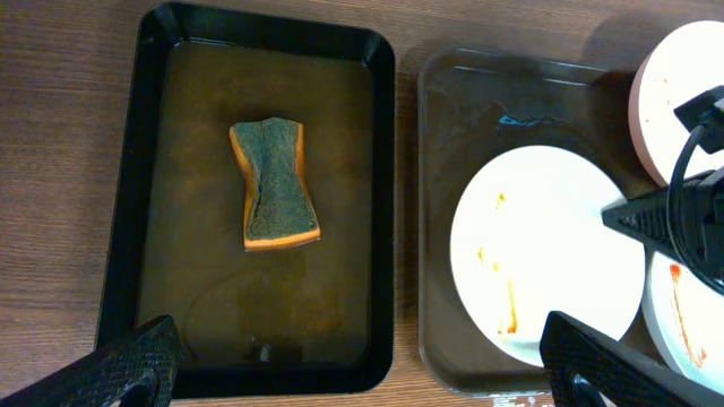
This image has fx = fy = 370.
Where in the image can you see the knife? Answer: Can't see any knife
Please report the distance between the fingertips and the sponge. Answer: 19 centimetres
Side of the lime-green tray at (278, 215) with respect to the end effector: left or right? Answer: Not visible
